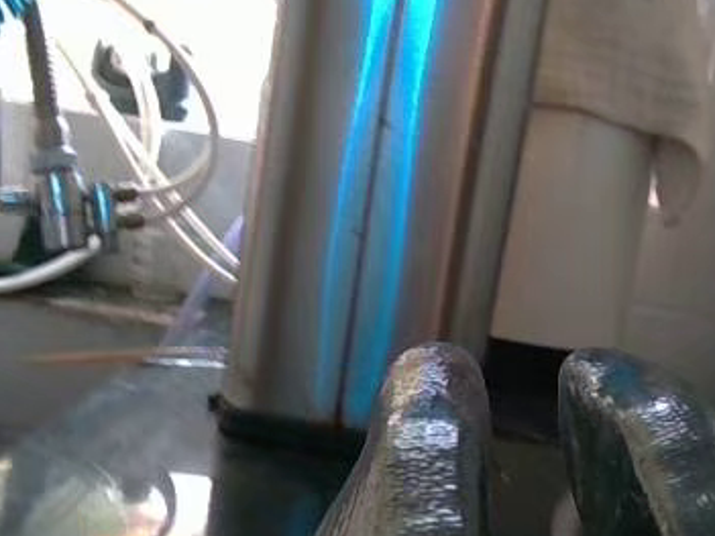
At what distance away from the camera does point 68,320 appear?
22.44 inches

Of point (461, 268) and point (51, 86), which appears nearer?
point (461, 268)

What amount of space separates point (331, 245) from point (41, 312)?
0.316 m

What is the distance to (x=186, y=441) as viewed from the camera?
1.090ft

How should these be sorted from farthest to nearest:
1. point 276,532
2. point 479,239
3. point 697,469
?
point 479,239 > point 276,532 > point 697,469

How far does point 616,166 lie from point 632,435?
0.433 meters

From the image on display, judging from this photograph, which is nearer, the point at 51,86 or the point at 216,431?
the point at 216,431

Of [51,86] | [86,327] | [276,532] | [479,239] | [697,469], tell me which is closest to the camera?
[697,469]

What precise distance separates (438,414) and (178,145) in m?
0.579

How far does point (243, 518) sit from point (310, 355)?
85mm

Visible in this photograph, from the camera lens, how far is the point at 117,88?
2.084ft

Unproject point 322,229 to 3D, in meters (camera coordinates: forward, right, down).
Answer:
(0.333, -0.014, -0.015)

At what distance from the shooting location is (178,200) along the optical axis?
0.491 m

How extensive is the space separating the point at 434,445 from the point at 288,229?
0.269 metres

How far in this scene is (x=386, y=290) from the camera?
329 millimetres

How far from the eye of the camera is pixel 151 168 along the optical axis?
0.552 m

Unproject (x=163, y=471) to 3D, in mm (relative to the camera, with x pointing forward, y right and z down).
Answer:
(296, -70, 74)

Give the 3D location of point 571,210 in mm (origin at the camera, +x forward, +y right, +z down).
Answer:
(474, 127, -34)

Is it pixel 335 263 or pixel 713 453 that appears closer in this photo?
pixel 713 453

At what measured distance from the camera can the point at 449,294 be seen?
0.328 meters

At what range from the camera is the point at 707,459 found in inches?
2.57

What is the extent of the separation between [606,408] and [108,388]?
341mm

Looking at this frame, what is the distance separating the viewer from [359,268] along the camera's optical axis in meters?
0.330
